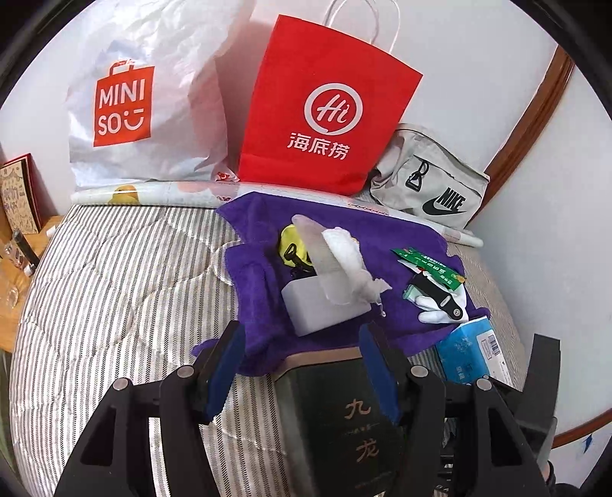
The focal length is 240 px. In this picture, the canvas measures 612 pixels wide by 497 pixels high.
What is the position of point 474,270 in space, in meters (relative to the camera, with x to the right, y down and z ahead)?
(0.417, 0.008, 0.460)

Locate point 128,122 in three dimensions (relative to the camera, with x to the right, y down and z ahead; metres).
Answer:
(-0.197, -0.164, 0.173)

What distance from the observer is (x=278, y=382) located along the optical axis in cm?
17.6

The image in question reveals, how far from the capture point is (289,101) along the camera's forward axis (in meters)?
0.263

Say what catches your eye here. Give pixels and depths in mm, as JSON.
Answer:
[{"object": "white glove", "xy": [438, 313], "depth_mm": 275}, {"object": "purple towel", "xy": [382, 237], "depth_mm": 368}, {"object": "white case", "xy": [321, 306], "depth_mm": 212}, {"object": "dark box", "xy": [336, 413], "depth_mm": 134}, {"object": "red bag", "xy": [325, 107], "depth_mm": 275}, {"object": "green wrapper", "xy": [428, 268], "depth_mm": 319}]

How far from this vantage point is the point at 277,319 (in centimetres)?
19.8

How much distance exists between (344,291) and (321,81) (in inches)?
10.72

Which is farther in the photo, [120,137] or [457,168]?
[457,168]

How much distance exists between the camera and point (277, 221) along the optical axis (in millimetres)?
297

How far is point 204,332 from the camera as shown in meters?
0.202

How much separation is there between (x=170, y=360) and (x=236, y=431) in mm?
86

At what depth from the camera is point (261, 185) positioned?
31.1 centimetres

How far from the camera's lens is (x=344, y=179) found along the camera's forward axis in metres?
0.387

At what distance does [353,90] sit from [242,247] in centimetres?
26.4

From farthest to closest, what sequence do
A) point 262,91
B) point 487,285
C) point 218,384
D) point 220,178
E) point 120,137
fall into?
1. point 487,285
2. point 220,178
3. point 262,91
4. point 120,137
5. point 218,384

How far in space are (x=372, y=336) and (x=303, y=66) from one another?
315 millimetres

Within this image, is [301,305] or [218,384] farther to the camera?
[301,305]

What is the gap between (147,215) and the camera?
26.1 cm
